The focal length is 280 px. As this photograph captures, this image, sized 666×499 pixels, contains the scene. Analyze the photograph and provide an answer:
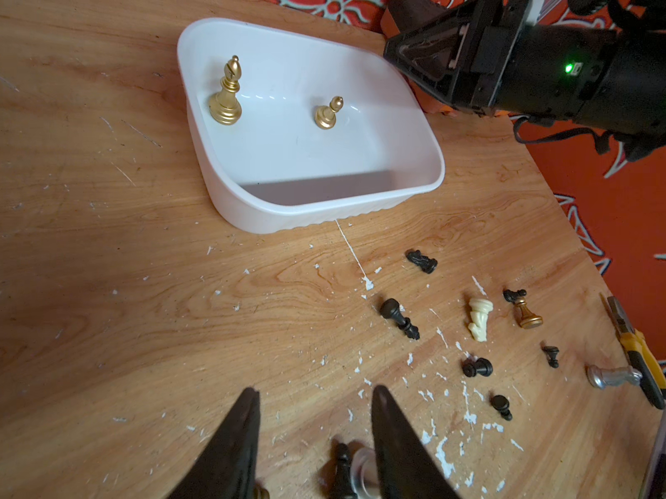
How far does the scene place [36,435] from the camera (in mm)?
136

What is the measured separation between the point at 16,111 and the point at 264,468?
0.280 meters

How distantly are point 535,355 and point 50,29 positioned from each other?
1.921 ft

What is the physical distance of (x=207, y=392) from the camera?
180 mm

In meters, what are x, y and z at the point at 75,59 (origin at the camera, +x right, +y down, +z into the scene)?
(-0.205, -0.141, 0.204)

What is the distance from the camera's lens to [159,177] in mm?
208

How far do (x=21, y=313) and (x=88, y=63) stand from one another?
0.612 feet

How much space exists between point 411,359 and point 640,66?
25.3 cm

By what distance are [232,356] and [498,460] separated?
0.901 ft

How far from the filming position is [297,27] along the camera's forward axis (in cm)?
36.1

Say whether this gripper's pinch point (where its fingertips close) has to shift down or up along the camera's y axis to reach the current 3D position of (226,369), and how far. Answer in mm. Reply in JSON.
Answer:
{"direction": "down", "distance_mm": 29}

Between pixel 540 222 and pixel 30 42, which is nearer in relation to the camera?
pixel 30 42

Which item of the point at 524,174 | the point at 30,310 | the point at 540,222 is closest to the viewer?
the point at 30,310

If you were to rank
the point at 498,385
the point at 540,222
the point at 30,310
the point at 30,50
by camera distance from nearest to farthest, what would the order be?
the point at 30,310 → the point at 30,50 → the point at 498,385 → the point at 540,222

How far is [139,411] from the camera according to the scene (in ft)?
0.522

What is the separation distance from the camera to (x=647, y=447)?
432 mm

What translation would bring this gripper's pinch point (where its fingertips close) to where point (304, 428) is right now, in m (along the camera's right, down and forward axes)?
(-0.015, 0.072, 0.107)

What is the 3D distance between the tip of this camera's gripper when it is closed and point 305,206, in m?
0.121

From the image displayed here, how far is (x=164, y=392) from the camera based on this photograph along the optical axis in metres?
0.168

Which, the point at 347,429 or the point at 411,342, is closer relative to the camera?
the point at 347,429

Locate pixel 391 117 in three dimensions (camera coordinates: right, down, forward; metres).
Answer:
(0.068, -0.148, 0.335)

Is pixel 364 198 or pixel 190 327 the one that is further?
pixel 364 198

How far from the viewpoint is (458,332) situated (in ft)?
1.051

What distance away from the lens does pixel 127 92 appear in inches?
8.56

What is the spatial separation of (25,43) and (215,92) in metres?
0.135

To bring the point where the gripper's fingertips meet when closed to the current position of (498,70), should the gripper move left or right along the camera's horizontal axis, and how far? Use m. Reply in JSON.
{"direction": "right", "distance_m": 0.126}

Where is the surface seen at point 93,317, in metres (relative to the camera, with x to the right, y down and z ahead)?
(-0.146, 0.038, 0.162)
